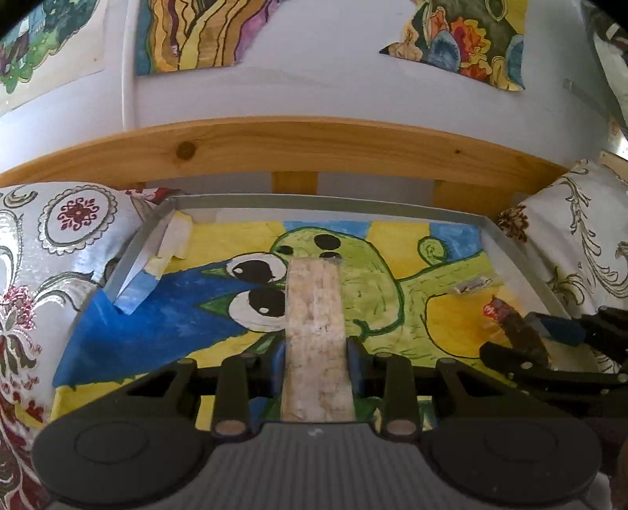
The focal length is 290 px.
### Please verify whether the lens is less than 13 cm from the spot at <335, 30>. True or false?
false

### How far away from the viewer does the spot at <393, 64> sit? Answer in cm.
27.5 cm

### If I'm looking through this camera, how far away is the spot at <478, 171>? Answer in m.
0.289 m

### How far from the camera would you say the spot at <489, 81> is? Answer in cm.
28.8 cm

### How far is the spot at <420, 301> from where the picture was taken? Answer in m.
0.227 m

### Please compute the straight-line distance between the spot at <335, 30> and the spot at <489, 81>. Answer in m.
0.225 m

